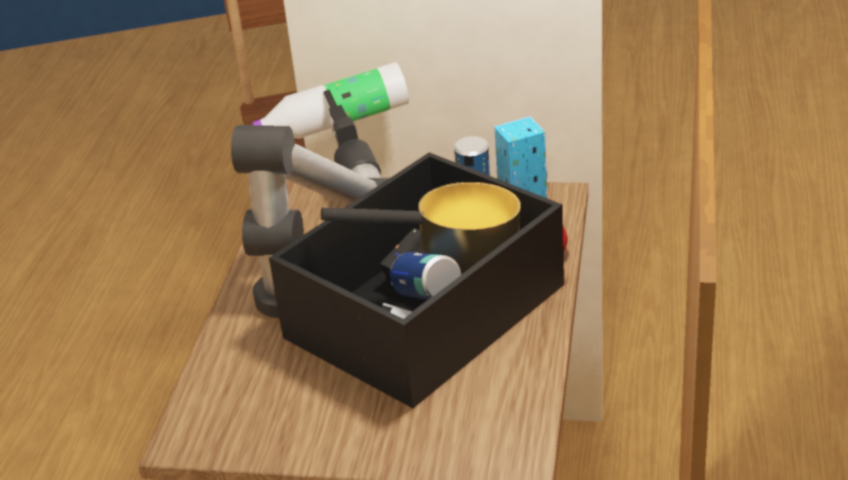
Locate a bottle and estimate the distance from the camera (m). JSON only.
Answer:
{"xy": [345, 92], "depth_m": 2.704}

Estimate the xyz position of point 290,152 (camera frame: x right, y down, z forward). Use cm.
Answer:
(-22.2, -14.5, 226.3)

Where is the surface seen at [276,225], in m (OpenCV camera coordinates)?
(-0.248, -0.024, 2.289)

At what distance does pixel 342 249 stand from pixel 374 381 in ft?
0.889

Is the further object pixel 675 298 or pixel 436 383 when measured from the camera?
pixel 675 298

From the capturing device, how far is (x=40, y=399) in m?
3.609

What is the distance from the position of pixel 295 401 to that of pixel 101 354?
169.9cm

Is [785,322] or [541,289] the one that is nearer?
[541,289]

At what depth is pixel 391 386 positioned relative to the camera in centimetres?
216.5

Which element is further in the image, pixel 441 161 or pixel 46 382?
pixel 46 382

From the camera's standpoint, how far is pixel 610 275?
3862 millimetres

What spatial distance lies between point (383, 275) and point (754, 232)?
1852mm

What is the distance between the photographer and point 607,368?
3.535 meters

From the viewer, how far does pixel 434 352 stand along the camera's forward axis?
7.040ft

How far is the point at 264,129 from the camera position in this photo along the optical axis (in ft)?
7.328

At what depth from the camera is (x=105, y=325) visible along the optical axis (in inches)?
151.67

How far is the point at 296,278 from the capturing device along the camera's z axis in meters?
2.202

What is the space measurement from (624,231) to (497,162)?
5.298 feet
